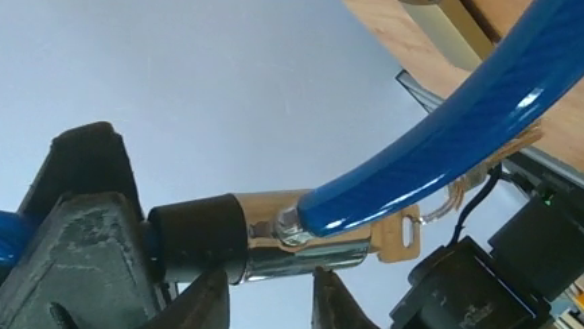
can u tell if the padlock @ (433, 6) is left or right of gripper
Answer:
right
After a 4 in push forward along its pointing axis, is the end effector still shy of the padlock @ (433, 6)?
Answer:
yes
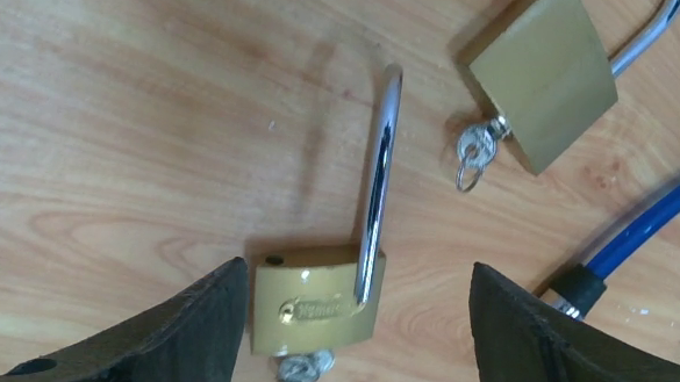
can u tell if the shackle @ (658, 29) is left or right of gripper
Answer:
right
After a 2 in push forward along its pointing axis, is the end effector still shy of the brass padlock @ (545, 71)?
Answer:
yes
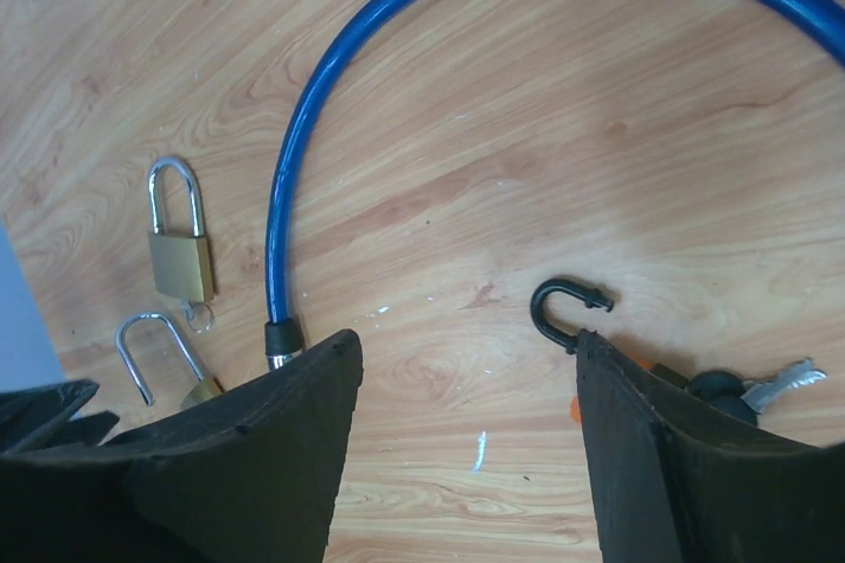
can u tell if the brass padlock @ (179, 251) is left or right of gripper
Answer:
left
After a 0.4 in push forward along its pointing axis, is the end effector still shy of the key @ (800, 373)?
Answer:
yes
